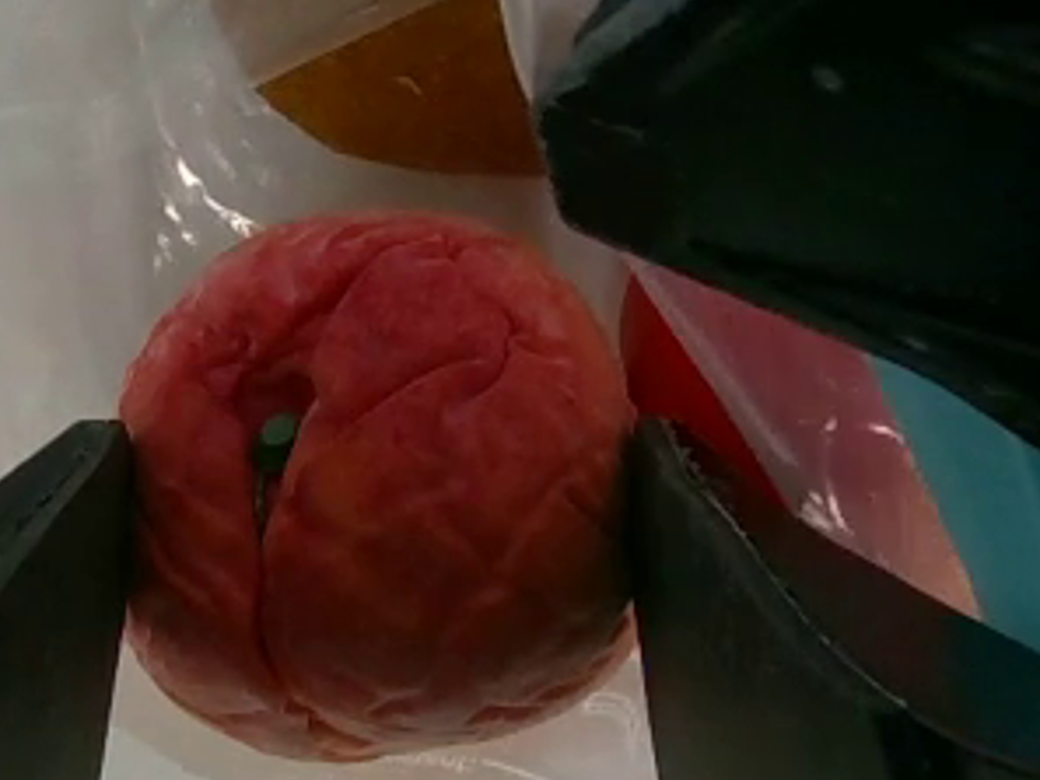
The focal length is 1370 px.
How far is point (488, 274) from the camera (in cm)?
14.0
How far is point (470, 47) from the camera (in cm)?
20.0
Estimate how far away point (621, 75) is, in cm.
8.0
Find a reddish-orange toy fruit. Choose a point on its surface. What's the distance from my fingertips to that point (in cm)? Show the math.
Where the fingertips would meet: pixel (376, 458), depth ≈ 14.9 cm
Reddish-orange toy fruit: pixel (407, 585), depth ≈ 12.8 cm
Ahead = object depth − fingertip depth = 12.8 − 14.9 = -2.1 cm
Right of the fingertips ≈ 0.3 cm
Down from the fingertips ≈ 0.9 cm
Straight-line distance = √(ahead² + right² + down²) = √((-2.1)² + 0.3² + 0.9²) = 2.3 cm
